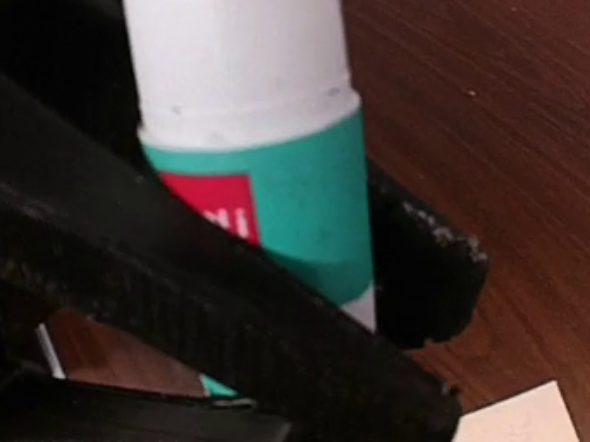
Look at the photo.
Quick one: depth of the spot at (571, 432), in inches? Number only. 13.1
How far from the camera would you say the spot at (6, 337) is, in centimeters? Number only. 7.7
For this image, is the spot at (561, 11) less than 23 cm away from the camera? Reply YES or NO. NO
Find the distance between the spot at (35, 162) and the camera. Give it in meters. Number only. 0.053
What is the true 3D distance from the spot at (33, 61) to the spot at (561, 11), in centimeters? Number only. 51.5
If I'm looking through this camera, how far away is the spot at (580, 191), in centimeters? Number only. 40.2
